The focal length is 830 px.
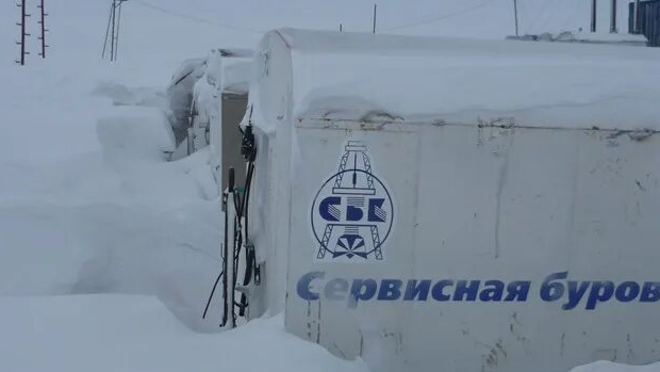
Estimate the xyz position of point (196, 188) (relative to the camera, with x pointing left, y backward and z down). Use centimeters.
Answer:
(216, -1335, 3)

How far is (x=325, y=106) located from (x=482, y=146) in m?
1.03

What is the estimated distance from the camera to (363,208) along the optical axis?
517 cm

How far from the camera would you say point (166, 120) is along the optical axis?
63.5 feet

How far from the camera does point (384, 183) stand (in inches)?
203

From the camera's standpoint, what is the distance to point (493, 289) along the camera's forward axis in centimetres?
536

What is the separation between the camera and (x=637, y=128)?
17.7ft

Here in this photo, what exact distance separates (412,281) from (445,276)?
0.22 m

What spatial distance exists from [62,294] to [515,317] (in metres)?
4.23

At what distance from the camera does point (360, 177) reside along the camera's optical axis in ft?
16.9

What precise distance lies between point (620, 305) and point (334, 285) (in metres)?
1.89

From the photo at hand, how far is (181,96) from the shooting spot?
2080 centimetres

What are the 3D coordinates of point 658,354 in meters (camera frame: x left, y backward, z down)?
(-2.16, -5.60, 1.11)

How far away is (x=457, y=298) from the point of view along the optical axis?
5322 mm

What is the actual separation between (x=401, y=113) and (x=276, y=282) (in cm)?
148

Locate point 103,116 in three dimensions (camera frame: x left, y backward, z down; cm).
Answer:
(499, -1809, -153)

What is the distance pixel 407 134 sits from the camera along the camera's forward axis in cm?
516

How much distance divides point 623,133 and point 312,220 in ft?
6.73
